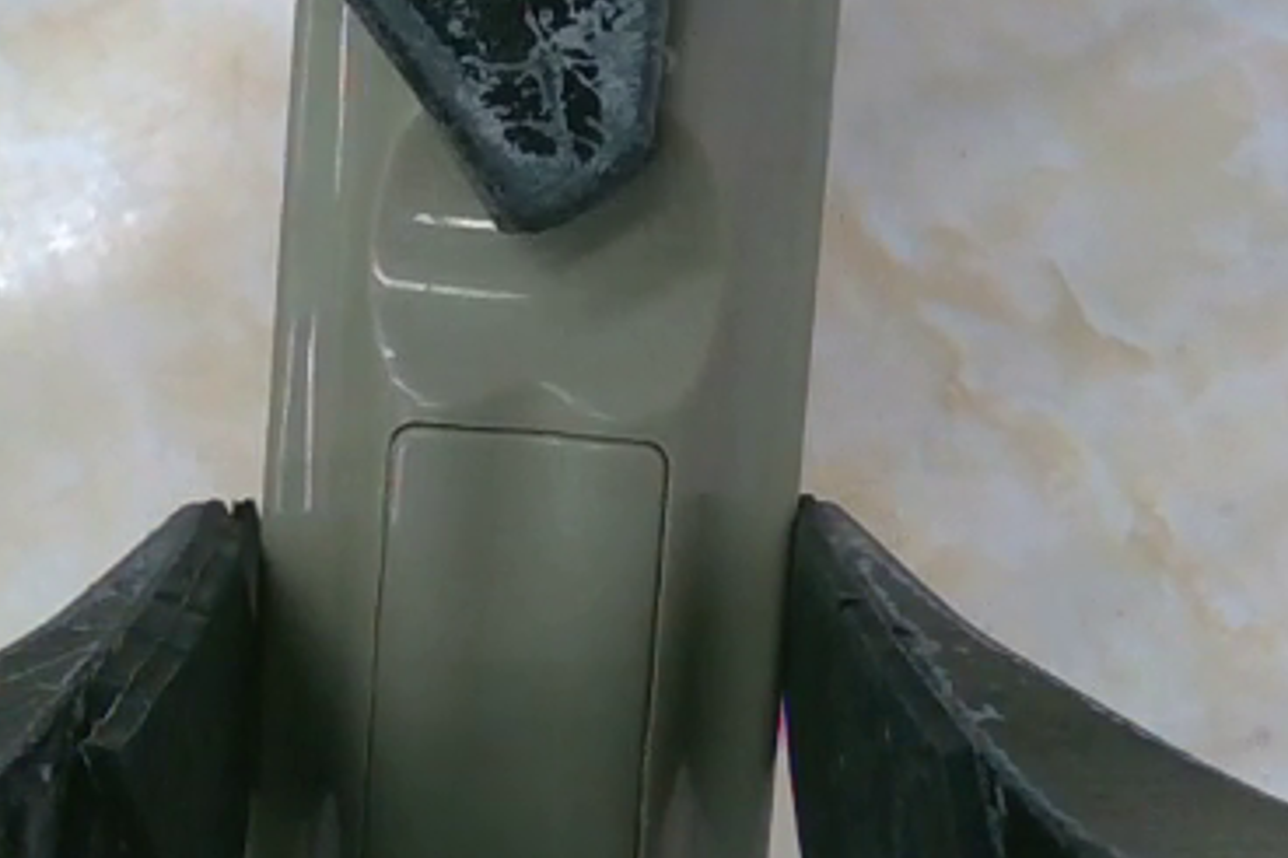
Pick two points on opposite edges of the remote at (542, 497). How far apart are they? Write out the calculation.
True size ≈ 4.6 cm
Edge pixels: (267, 479), (791, 515)
Size in the image = sqrt((791 - 267)^2 + (515 - 479)^2) = 525 px
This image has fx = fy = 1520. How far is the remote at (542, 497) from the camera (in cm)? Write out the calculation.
Depth = focal length * true size / size in the image = 1520 * 4.6 / 525 = 13.3 cm
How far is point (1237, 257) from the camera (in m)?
0.30
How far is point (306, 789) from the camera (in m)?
0.13
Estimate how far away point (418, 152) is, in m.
0.13
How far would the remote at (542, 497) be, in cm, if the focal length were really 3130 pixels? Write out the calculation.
Depth = focal length * true size / size in the image = 3130 * 4.6 / 525 = 27.4 cm
